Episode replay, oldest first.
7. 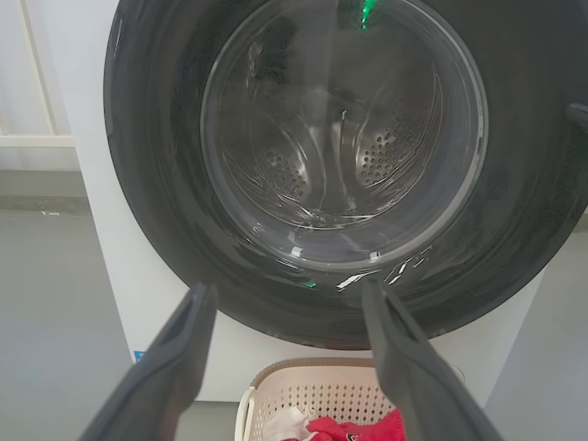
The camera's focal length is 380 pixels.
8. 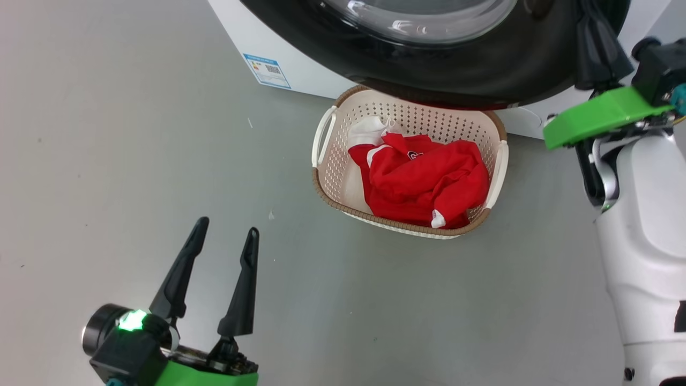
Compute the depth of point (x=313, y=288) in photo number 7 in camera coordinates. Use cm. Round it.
49

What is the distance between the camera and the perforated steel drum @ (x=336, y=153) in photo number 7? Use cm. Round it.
49

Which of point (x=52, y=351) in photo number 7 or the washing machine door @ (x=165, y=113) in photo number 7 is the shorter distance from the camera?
washing machine door @ (x=165, y=113) in photo number 7

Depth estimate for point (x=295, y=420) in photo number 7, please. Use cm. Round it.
57

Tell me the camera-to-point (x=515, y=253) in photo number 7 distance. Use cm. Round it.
43

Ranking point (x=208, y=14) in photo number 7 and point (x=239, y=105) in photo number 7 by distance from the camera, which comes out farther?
point (x=239, y=105) in photo number 7

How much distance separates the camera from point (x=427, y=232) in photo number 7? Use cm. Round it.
48

